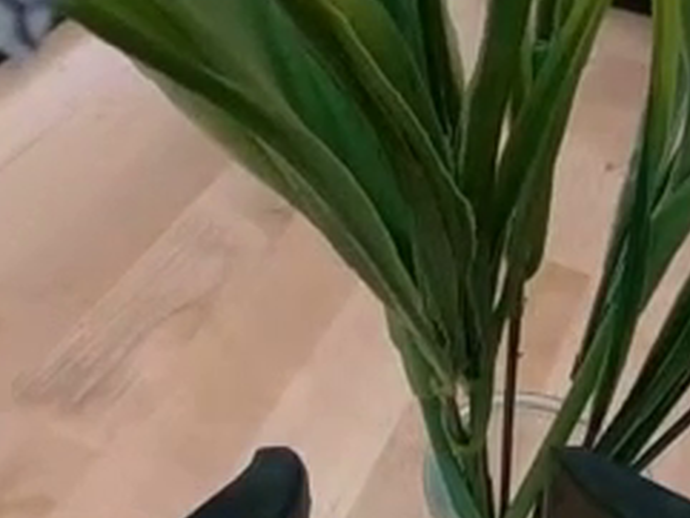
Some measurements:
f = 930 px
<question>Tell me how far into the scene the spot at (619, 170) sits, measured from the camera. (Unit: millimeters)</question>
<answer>Depth: 517 millimetres.</answer>
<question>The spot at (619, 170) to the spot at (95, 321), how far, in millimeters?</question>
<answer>Approximately 295 millimetres.</answer>
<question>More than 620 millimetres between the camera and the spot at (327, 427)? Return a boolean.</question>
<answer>False</answer>
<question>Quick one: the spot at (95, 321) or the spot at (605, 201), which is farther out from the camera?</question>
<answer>Farther: the spot at (605, 201)</answer>
